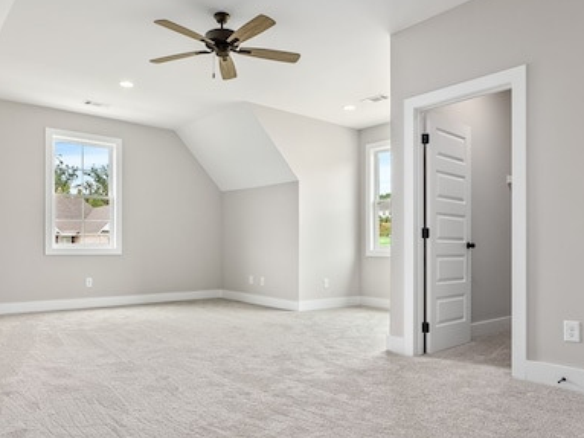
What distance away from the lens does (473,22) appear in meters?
3.83

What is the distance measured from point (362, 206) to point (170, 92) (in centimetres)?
342

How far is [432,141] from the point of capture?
4.28 metres

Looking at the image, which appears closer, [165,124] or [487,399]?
[487,399]

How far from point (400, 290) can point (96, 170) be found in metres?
5.07

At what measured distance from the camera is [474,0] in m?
3.83

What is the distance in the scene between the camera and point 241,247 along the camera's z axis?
8.00 meters

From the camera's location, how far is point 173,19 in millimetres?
4082

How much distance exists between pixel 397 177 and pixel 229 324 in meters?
2.65

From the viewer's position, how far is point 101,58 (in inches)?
193

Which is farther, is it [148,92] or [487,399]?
[148,92]

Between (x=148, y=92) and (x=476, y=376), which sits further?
(x=148, y=92)

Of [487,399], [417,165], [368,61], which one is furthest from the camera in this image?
[368,61]

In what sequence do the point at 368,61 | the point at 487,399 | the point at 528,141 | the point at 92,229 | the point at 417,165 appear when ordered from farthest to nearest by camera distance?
the point at 92,229
the point at 368,61
the point at 417,165
the point at 528,141
the point at 487,399

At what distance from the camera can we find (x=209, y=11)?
395 centimetres

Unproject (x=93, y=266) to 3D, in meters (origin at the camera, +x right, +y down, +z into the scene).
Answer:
(-2.91, 0.70, 6.98)

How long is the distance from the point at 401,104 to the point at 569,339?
2215 mm

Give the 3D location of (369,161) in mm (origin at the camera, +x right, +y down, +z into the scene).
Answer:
(1187, -874, 7732)

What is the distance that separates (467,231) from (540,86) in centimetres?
168

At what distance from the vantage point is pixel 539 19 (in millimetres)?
3478

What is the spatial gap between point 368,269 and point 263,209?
189cm

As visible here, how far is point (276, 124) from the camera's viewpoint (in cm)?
677

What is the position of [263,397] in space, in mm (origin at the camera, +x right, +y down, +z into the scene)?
(-180, 1094, 2903)
